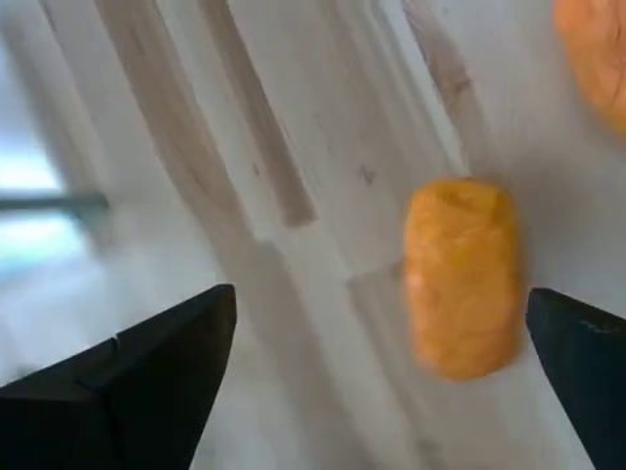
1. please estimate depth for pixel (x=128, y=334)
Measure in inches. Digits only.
3.1
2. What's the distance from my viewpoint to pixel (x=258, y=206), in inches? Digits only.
10.3
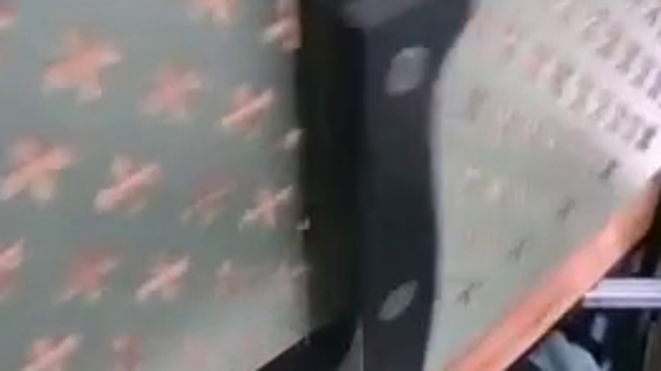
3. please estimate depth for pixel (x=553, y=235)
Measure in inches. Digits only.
7.1
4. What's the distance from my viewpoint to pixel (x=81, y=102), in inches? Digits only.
3.2
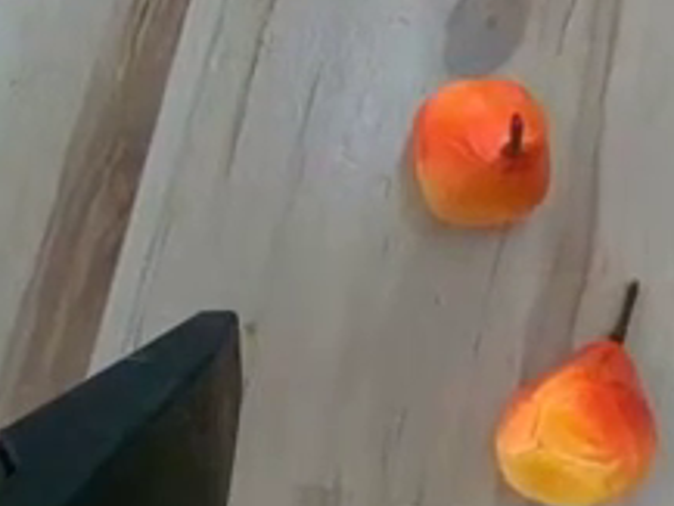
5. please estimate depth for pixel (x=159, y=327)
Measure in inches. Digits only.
8.4
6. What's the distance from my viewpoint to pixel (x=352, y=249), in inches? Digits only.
8.6
